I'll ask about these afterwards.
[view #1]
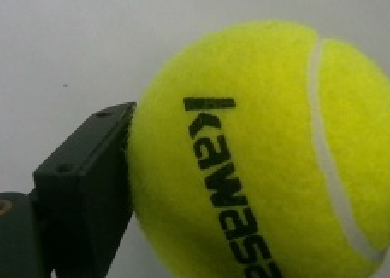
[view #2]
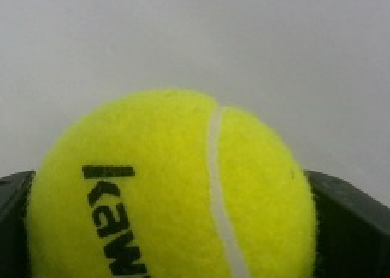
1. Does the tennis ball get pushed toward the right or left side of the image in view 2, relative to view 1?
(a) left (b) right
(a)
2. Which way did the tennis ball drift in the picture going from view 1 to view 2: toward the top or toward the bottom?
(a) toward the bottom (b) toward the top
(a)
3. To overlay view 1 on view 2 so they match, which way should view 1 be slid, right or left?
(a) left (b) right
(a)
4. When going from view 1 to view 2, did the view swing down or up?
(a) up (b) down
(a)
